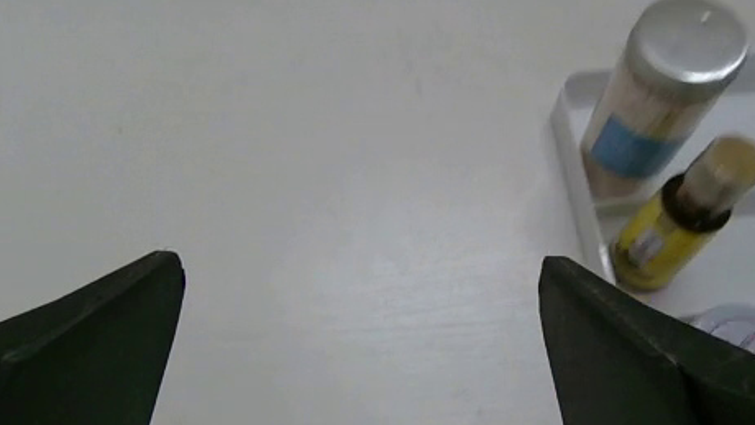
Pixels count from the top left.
How far is the point @ 663,92 in front of your fingers, counting only the gripper's forward direction, in cm? Reply in plain English.
Answer: About 17.7 centimetres along the axis.
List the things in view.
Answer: A silver-lidded container with a blue band, a small yellow bottle, a white tray, a partly visible round clear or whitish item, a pale table surface and two dark gripper fingers.
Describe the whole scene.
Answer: Two dark gripper fingers reach in from the lower corners over a mostly empty, pale surface. On the right, a white tray holds a silver-lidded container with a blue band and a smaller yellow bottle. A round, pale item is partly visible below them, and the image is somewhat blurry.
Tell me how far the end effector's fingertips are from the yellow bottle @ 680,215. (Unit: cm) Reply in plain English.
Answer: approx 25.1 centimetres
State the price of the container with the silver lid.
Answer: Can't tell from the photo.
